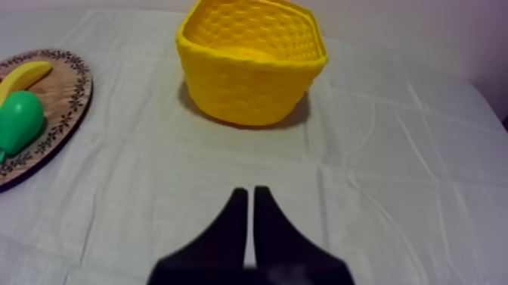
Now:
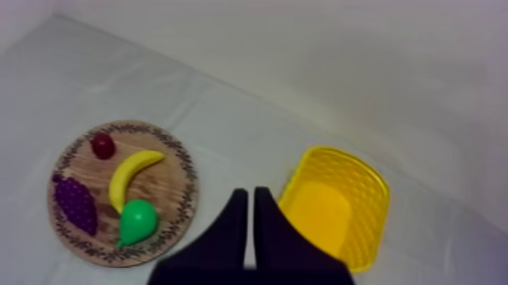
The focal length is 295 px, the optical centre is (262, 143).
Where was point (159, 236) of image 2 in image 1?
[49, 134]
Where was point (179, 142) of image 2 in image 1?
[68, 52]
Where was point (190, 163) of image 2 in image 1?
[80, 62]
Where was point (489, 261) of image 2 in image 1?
[462, 100]
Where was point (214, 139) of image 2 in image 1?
[106, 43]
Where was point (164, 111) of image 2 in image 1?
[51, 40]
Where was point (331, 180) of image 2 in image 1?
[244, 38]
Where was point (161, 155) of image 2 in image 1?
[47, 63]
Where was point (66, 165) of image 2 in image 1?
out of view
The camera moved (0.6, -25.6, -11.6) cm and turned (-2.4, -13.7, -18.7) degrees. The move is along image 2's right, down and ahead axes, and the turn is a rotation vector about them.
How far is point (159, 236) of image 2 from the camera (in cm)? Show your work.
Same point in image 1: (49, 134)
Lens distortion: too large to triangulate
Depth ≈ 46.3 cm
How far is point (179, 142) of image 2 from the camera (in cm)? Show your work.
Same point in image 1: (68, 52)
Lens distortion: too large to triangulate
Depth ≈ 57.4 cm
